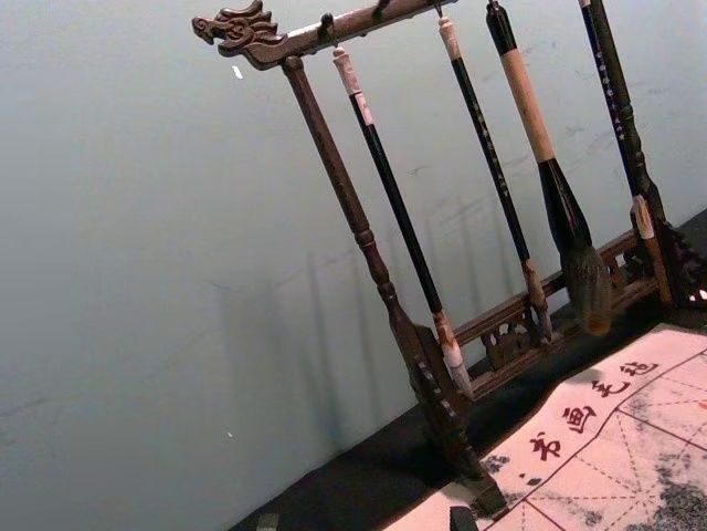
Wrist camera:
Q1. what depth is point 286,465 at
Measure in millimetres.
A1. 385

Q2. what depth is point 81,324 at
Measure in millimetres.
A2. 329

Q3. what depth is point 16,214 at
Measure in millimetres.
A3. 310

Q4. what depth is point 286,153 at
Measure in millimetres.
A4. 369

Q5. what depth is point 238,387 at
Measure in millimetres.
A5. 371

